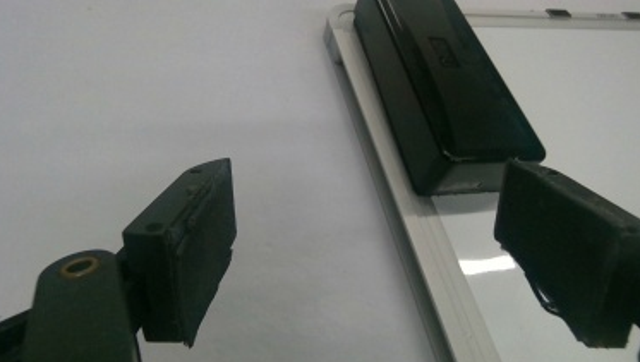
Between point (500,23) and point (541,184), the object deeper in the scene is point (500,23).
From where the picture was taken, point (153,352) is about 120 mm away.
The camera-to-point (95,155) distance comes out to 155 mm.
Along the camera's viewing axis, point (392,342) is 134 mm out.
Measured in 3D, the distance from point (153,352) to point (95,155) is 84 mm.
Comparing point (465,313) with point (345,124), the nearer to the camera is point (465,313).
